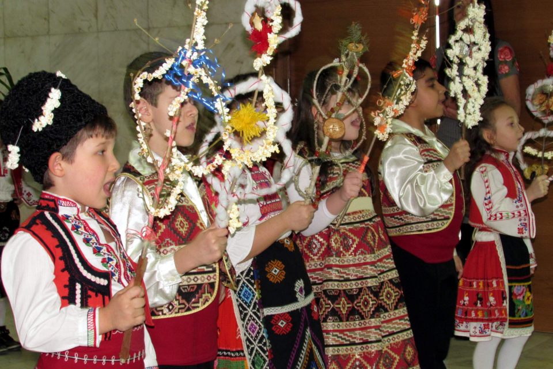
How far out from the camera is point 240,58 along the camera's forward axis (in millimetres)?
3432

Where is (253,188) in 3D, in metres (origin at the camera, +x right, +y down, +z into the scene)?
(-0.08, 0.01, 1.77)

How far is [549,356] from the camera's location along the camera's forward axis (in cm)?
302

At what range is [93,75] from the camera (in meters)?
4.06

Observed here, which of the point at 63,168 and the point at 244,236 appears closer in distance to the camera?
the point at 63,168

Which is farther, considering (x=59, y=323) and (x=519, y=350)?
(x=519, y=350)

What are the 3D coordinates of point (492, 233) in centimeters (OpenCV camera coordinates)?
(110, 25, 260)

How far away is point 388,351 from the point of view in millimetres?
2021

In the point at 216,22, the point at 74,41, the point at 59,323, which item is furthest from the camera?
the point at 74,41

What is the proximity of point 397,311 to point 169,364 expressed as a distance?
0.99 metres

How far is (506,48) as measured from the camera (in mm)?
3203

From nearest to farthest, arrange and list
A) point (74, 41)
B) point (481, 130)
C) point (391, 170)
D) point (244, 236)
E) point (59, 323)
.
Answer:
point (59, 323) < point (244, 236) < point (391, 170) < point (481, 130) < point (74, 41)

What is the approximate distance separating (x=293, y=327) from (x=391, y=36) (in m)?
2.29

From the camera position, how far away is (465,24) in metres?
2.51

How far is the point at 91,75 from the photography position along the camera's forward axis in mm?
4062

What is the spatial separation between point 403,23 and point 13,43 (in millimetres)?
3300

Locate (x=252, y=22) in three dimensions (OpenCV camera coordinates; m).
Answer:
(-0.07, -0.48, 1.50)

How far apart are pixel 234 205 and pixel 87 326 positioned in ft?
1.50

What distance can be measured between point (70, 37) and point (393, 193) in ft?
10.3

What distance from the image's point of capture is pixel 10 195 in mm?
3406

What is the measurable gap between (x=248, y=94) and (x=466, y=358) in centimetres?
215

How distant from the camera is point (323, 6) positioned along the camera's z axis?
351 centimetres

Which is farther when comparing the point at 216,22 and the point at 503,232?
the point at 216,22
